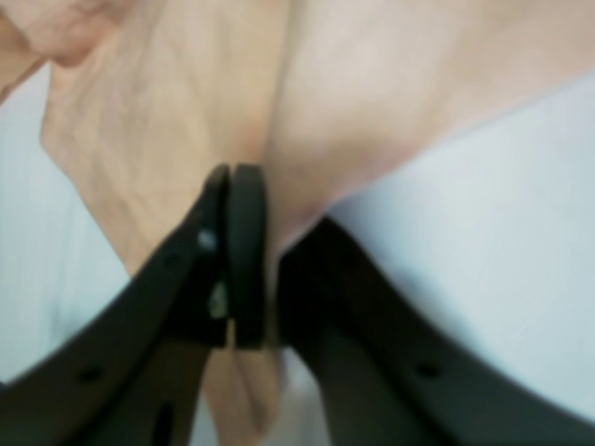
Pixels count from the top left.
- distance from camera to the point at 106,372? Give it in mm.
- 57 mm.
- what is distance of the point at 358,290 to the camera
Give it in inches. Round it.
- 3 in.
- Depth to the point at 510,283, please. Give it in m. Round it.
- 0.11 m.
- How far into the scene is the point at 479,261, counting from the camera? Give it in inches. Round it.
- 5 in.
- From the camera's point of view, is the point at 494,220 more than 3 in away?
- Yes.
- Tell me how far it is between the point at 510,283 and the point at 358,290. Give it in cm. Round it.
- 6 cm.
